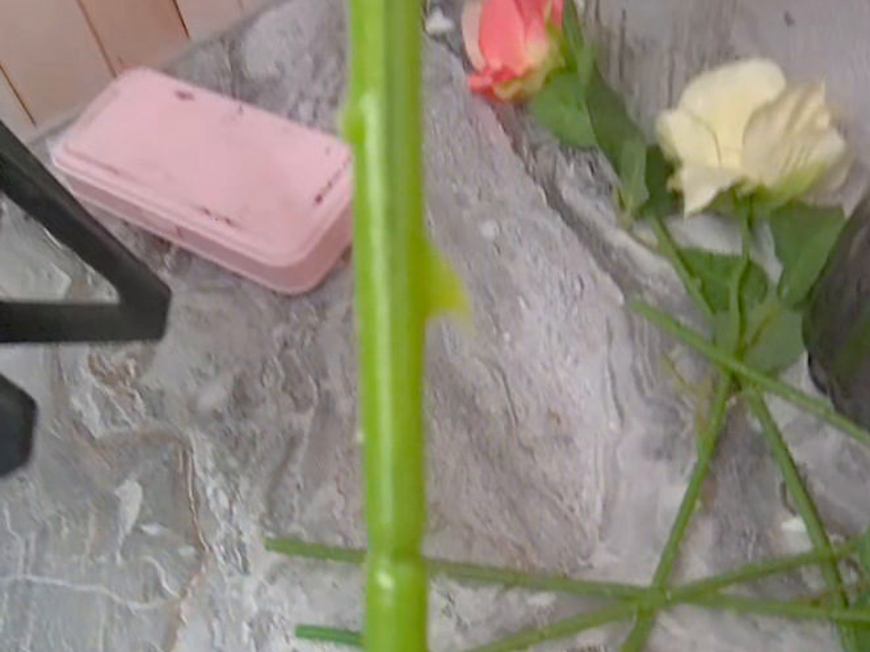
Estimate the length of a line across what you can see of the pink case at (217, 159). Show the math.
True span ≈ 9.3 cm
Edges: (180, 245), (243, 103)
Span in pixels = √((243 − 180)² + (245 − 103)²) = 155 px
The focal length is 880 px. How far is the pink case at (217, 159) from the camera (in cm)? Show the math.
Depth = focal length × true span ÷ span in pixels = 880 × 9.3 ÷ 155 = 52.8 cm
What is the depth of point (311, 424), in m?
0.446
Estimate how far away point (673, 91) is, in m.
0.474
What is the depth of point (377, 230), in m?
0.067
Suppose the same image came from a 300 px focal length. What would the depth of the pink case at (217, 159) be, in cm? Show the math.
Depth = focal length × true span ÷ span in pixels = 300 × 9.3 ÷ 155 = 18.0 cm
